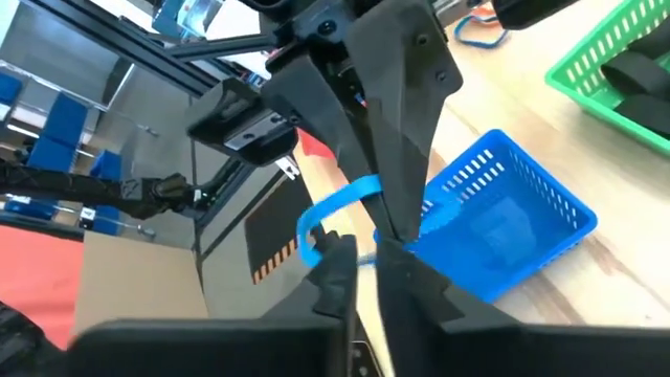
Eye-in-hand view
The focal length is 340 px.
**Horizontally, does moving the gripper right lead toward the green basket at pixel (576, 78)?**
Yes.

**Identify the direction, left or right, in which the blue basket at pixel (521, 221) must move to be horizontally centred in the picture.**
left

**Down or up — which way should the gripper shift in the frame to approach the green basket at pixel (576, 78)?**
up

**On the screen, to get to the blue basket at pixel (521, 221), which vertical direction does the green basket at pixel (576, 78) need to take?**
down

